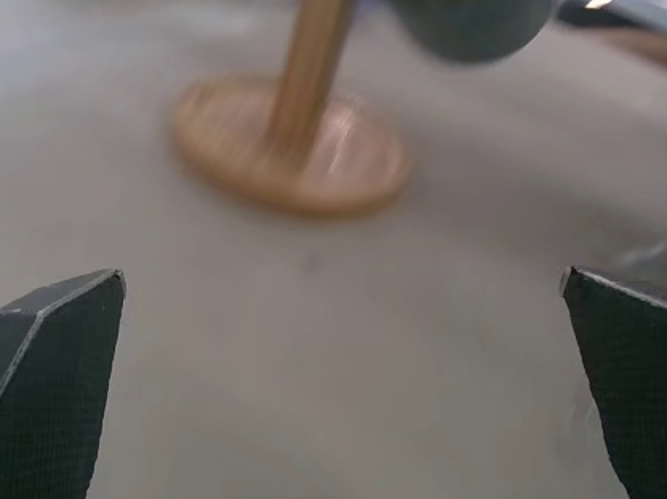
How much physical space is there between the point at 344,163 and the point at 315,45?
5.9 centimetres

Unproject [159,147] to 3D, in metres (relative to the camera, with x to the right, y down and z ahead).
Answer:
(-0.082, -0.048, 0.294)

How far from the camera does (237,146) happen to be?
11.71 inches

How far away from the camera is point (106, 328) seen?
0.297 feet

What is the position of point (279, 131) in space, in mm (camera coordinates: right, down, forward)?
(-27, -57, 308)

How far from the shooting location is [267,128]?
31.4cm

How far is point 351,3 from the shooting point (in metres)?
0.28

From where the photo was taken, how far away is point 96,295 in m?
0.09

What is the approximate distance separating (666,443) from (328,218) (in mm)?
217

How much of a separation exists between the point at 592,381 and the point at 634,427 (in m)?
0.01

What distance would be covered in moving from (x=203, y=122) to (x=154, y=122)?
26 millimetres

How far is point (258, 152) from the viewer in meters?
0.30

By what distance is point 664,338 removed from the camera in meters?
0.08

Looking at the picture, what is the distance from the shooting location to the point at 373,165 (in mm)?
324

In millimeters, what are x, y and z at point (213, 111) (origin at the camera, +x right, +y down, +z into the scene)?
(-61, -70, 317)

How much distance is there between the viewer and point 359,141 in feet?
1.11
